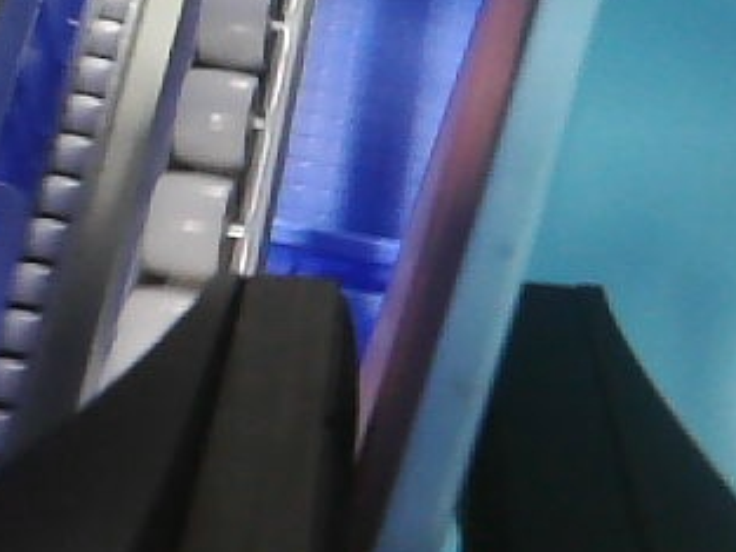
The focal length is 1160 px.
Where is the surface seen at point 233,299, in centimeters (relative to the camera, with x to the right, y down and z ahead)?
(-1.3, 0.2, 11.4)

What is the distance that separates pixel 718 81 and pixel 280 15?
9.27 inches

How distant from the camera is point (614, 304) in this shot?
0.663 ft

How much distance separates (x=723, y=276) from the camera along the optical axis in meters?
0.20

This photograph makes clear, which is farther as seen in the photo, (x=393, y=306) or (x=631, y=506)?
(x=393, y=306)

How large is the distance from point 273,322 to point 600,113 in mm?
117

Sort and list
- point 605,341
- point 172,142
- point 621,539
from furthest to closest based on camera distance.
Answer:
point 172,142, point 605,341, point 621,539

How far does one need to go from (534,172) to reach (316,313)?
0.03 metres

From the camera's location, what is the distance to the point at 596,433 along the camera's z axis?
0.09 meters

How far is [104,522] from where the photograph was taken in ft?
0.26

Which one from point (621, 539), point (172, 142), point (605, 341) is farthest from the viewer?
point (172, 142)

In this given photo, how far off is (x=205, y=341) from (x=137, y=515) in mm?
29

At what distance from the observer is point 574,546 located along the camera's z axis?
0.269ft

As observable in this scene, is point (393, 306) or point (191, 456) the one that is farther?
point (393, 306)

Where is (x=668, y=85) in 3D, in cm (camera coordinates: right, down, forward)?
(5.4, -3.4, 20.6)

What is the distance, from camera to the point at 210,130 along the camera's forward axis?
39.0cm

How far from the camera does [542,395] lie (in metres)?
0.10

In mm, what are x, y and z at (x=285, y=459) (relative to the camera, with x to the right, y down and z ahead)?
(-6, 14, 93)

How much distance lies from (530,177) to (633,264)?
0.362 ft

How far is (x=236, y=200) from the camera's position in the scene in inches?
15.13

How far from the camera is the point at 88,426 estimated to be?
92 mm

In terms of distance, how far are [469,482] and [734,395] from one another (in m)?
0.11

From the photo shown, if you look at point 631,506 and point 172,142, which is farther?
point 172,142
